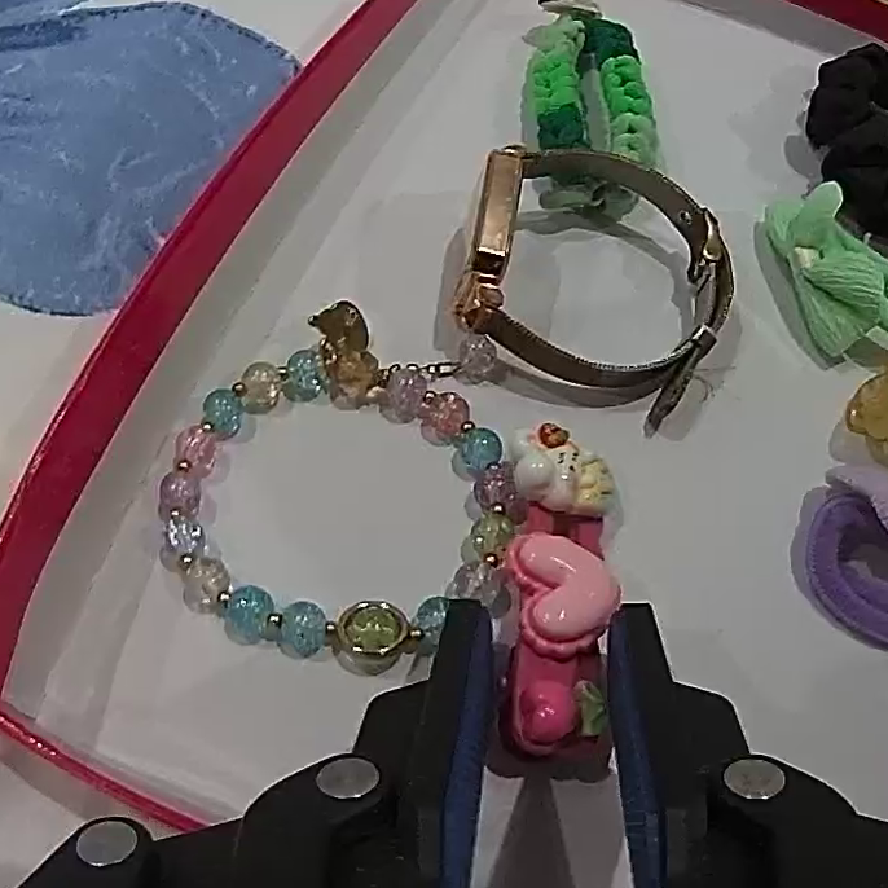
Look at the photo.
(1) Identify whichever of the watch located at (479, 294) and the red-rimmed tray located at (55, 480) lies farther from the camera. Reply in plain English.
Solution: Of the watch located at (479, 294) and the red-rimmed tray located at (55, 480), the one farther from the camera is the watch.
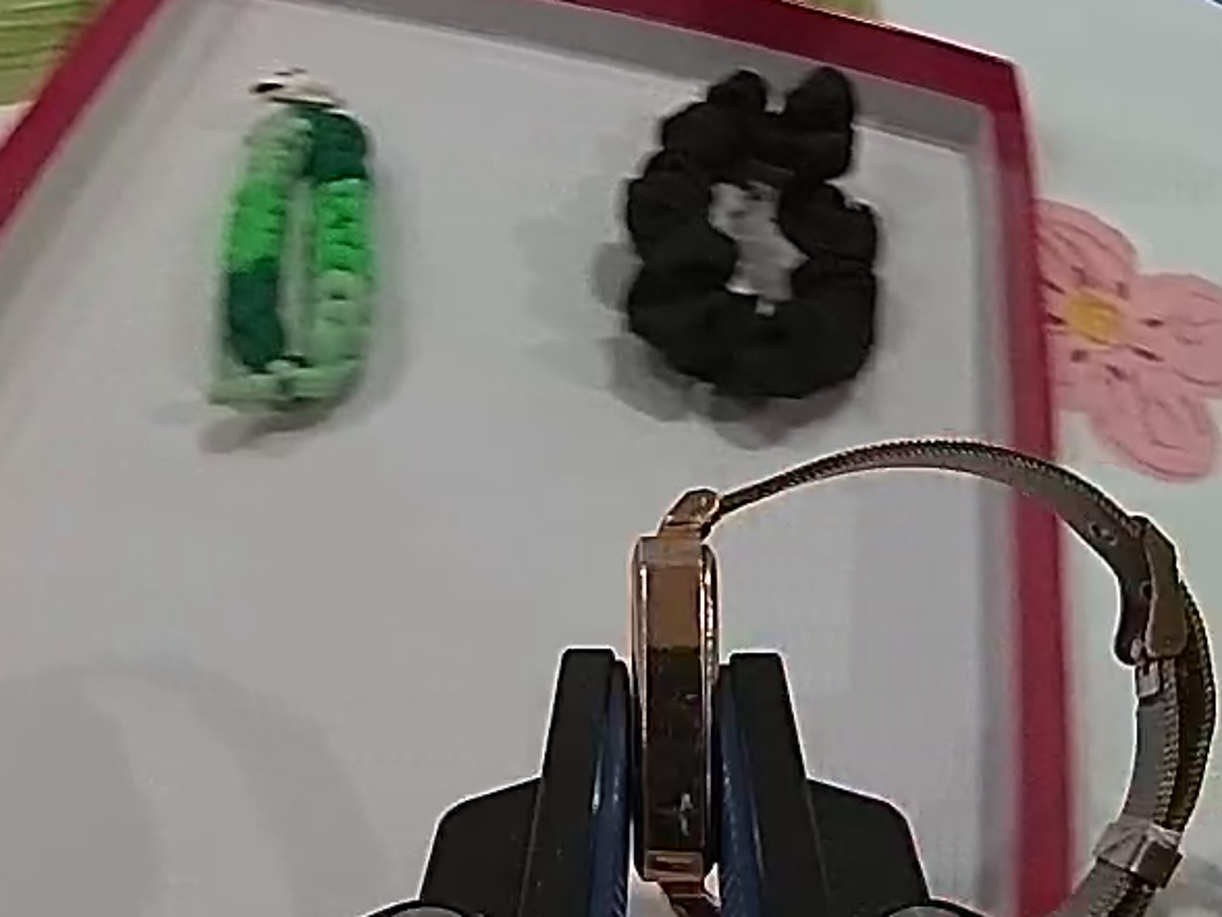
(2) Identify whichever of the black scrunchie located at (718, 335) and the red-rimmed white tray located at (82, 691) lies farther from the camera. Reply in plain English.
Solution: Of the black scrunchie located at (718, 335) and the red-rimmed white tray located at (82, 691), the one farther from the camera is the black scrunchie.
